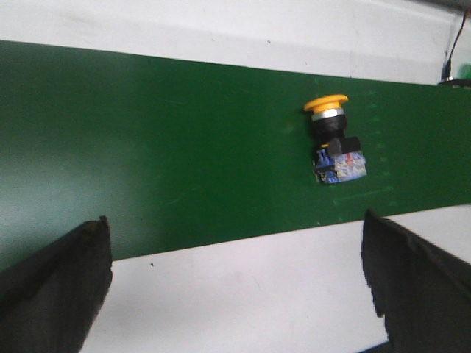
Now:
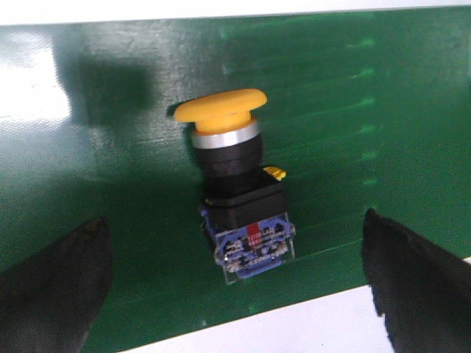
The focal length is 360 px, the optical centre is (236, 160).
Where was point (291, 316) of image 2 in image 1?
[283, 288]
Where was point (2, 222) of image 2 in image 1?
[127, 156]
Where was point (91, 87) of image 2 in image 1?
[180, 89]
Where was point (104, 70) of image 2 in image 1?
[187, 81]
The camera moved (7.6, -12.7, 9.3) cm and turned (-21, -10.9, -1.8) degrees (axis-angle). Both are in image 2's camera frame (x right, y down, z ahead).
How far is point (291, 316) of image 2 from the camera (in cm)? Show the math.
In image 1: (283, 288)
Lens distortion: small
With the camera's turn undone = (283, 288) rotated by (21, 10.9, 1.8) degrees = (349, 155)
Shift in y = 155 - 316 = -161 px
Pixels from centre = 155 - 160 = -5 px
Depth = (focal length * move down - pixels from centre * move ahead) / shift = (360 * (-12.7) - (-5) * 9.3) / (-161) = (-4572 - (-46.5)) / (-161) = -4525.5 / (-161) = 28.1 cm
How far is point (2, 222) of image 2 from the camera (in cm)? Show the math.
In image 1: (127, 156)
Lens distortion: small
With the camera's turn undone = (127, 156) rotated by (21, 10.9, 1.8) degrees = (196, 17)
Shift in y = 17 - 222 = -205 px
Pixels from centre = 17 - 160 = -143 px
Depth = (focal length * move down - pixels from centre * move ahead) / shift = (360 * (-12.7) - (-143) * 9.3) / (-205) = (-4572 - (-1329.9)) / (-205) = -3242.1 / (-205) = 15.8 cm
